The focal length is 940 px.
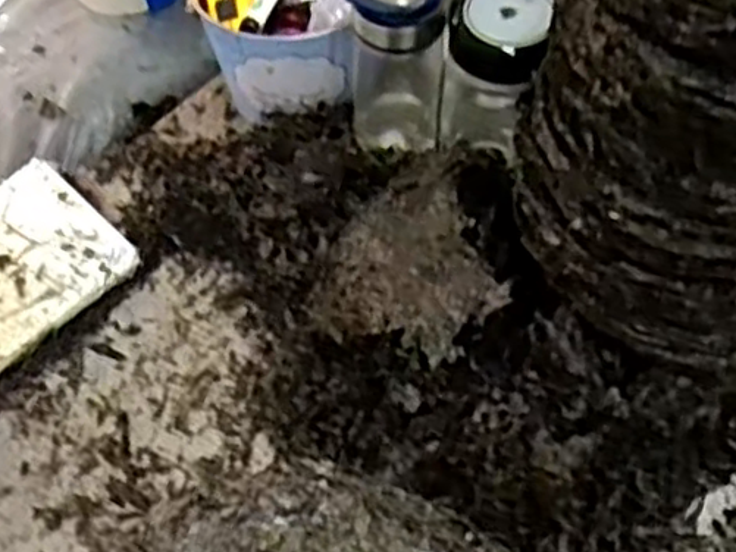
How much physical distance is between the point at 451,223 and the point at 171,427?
0.804 feet

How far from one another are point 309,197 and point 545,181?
20.1cm

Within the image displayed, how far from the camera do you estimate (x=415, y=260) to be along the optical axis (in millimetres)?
623

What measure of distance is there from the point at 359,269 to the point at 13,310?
10.28 inches

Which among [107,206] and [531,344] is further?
[107,206]

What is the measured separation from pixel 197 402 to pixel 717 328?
1.145 feet

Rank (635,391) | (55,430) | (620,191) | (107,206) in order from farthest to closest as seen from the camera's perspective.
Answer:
(107,206)
(55,430)
(635,391)
(620,191)

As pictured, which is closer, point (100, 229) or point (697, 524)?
point (697, 524)

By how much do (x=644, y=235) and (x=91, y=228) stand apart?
412 millimetres

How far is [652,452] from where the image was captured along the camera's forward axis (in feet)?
1.984

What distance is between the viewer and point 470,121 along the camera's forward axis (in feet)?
2.354

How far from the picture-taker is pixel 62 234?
707 millimetres

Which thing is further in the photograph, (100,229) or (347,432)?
(100,229)

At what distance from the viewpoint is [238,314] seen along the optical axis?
701mm

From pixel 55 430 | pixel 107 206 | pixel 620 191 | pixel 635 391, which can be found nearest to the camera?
pixel 620 191

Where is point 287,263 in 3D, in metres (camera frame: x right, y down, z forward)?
(-0.060, -0.009, 0.697)

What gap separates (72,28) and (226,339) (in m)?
0.338

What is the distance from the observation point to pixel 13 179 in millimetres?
737

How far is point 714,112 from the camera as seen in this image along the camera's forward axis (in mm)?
427

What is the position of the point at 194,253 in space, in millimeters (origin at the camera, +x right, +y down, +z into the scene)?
(-135, -18, 723)

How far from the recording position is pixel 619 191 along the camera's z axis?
0.504m

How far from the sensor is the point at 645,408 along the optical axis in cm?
60.4

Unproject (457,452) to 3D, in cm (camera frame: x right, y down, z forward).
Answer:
(5.6, 11.1, 60.2)
